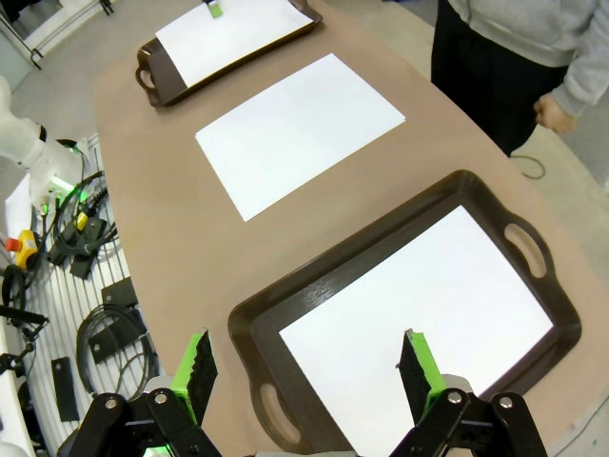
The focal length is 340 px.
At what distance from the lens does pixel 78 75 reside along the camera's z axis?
2.339 meters

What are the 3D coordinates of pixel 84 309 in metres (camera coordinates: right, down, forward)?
(-0.506, 0.169, 0.660)

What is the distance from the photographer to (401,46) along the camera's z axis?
5.720 feet

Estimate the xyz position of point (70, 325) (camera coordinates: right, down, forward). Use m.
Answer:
(-0.549, 0.209, 0.654)

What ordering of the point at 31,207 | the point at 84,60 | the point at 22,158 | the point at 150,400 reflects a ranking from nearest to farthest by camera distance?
the point at 150,400, the point at 22,158, the point at 31,207, the point at 84,60

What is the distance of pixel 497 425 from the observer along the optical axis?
7.8 cm

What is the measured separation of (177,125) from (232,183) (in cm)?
19.8

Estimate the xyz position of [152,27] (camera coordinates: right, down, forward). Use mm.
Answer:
(-1288, -1756, 2320)

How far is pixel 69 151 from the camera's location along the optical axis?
29.44 inches

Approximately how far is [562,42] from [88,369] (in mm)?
1156

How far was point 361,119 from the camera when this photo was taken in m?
0.526

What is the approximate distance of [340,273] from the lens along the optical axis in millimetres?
436

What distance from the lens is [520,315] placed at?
371 mm

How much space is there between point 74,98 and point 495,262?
3024mm

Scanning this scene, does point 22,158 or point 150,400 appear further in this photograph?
point 22,158

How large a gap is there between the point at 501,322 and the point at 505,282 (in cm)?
5.3

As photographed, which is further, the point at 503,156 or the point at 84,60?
the point at 84,60

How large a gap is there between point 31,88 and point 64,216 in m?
3.313

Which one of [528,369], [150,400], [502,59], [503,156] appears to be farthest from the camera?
[502,59]

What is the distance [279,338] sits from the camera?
16.57 inches

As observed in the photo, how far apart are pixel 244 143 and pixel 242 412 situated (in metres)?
0.412

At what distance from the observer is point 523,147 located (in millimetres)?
1378
